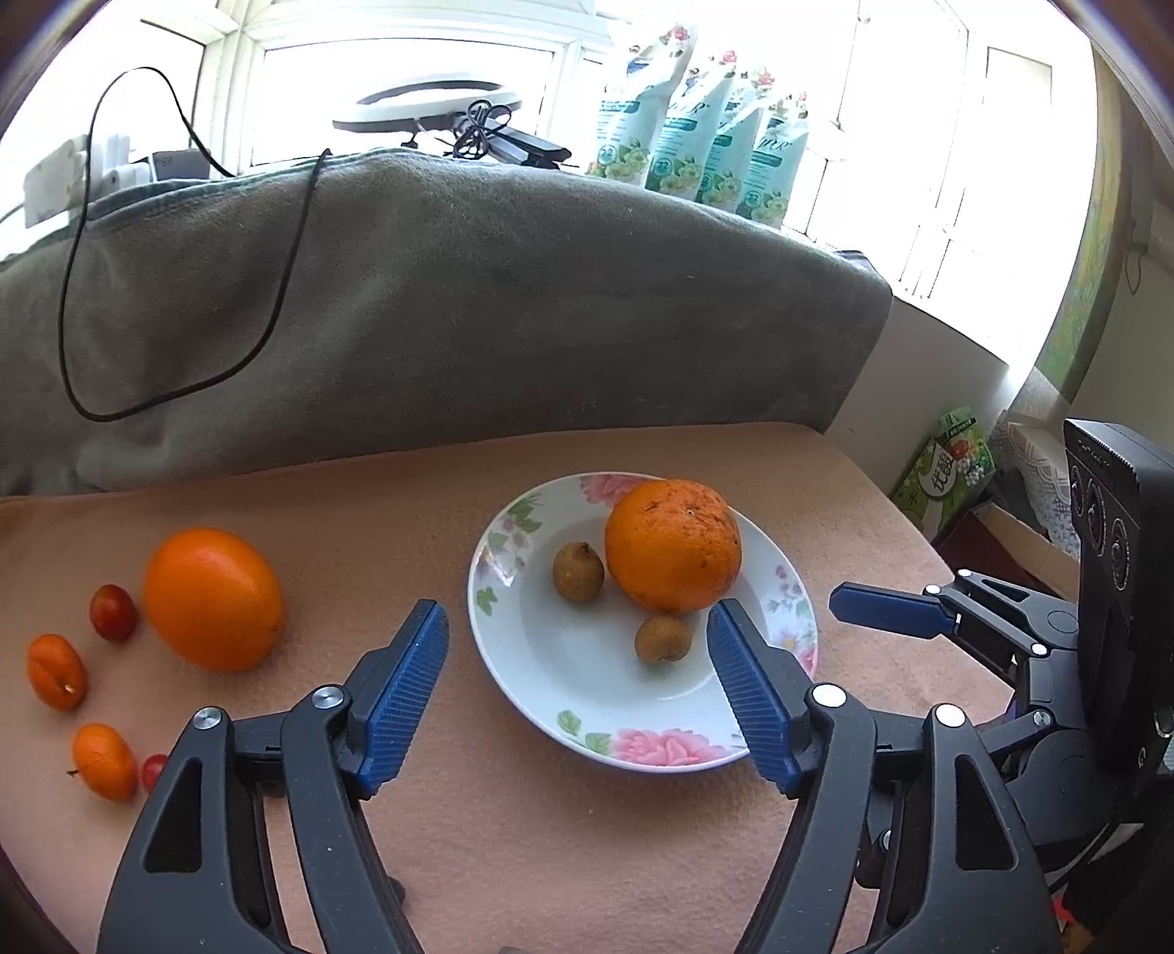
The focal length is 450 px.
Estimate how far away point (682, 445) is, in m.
0.348
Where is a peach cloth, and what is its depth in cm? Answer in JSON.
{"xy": [511, 839], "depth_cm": 13.5}
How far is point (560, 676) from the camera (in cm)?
18.5
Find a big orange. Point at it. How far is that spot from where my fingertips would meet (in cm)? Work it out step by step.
Where the fingertips would meet: pixel (577, 605), depth: about 13.1 cm
Big orange: pixel (670, 538), depth: about 20.2 cm
Ahead = object depth - fingertip depth = 20.2 - 13.1 = 7.1 cm
Right of the fingertips: about 4.2 cm
Down from the fingertips: about -1.2 cm
Distance = sqrt(ahead^2 + right^2 + down^2) = sqrt(7.1^2 + 4.2^2 + (-1.2)^2) = 8.3 cm
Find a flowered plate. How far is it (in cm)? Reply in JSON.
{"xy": [564, 660], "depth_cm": 19.7}
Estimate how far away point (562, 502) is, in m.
0.254
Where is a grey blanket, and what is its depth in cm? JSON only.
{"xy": [458, 299], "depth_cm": 21.4}
